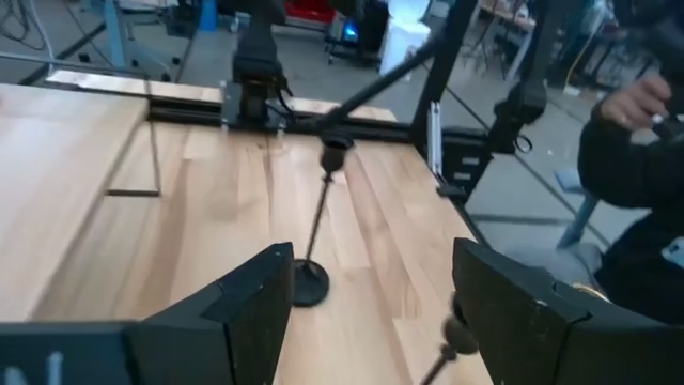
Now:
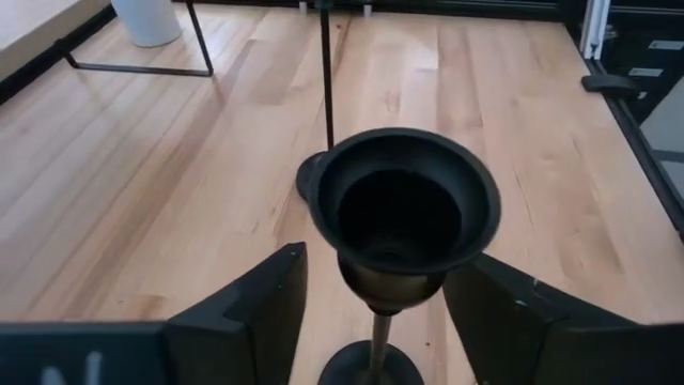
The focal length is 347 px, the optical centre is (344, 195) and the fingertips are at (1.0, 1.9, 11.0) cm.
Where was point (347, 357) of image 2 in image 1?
out of view
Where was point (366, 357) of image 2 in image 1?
out of view
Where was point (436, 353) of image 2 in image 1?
out of view
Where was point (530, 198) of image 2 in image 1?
[431, 277]
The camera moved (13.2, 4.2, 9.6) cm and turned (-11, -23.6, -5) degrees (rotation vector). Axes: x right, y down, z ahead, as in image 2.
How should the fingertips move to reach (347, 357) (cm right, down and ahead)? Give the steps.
In image 1: out of view, so can't triangulate
Depth: about 22.6 cm
Right of the camera = (x - centre x) * depth / focal length = (347 - 344) * 22.6 / 347 = 0.2 cm
Down from the camera = (y - centre y) * depth / focal length = (357 - 195) * 22.6 / 347 = 10.6 cm
From the fingertips = (right, down, depth) - fingertips = (0.2, 10.6, 22.6) - (1.0, 1.9, 11.0) = (-0.8, 8.7, 11.6) cm
Would the fingertips close on that exact spot? no
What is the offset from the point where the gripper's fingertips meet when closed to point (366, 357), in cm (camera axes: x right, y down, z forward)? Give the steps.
In image 1: out of view, so can't triangulate
Depth: about 22.4 cm
Right of the camera = (x - centre x) * depth / focal length = (366 - 344) * 22.4 / 347 = 1.4 cm
Down from the camera = (y - centre y) * depth / focal length = (357 - 195) * 22.4 / 347 = 10.5 cm
From the fingertips = (right, down, depth) - fingertips = (1.4, 10.5, 22.4) - (1.0, 1.9, 11.0) = (0.4, 8.6, 11.4) cm
Would the fingertips close on that exact spot? no
